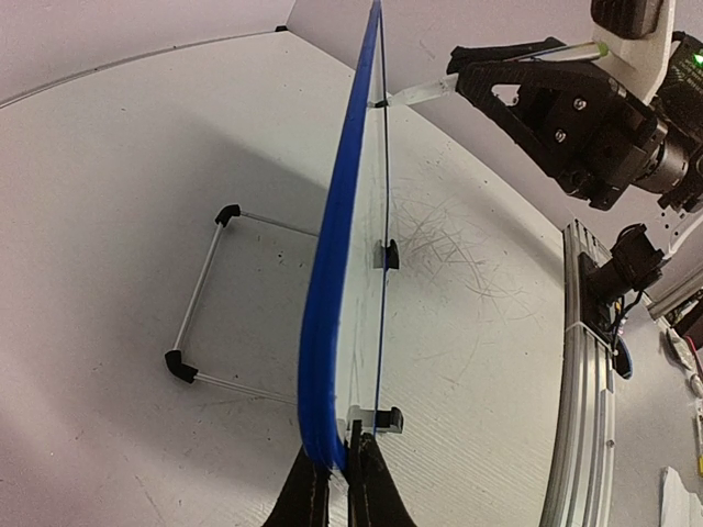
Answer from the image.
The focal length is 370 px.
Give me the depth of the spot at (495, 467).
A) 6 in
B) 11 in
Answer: B
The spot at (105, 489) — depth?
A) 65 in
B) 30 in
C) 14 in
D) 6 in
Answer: D
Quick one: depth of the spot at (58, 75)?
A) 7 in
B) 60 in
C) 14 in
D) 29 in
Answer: C
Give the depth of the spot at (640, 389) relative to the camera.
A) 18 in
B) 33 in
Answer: A
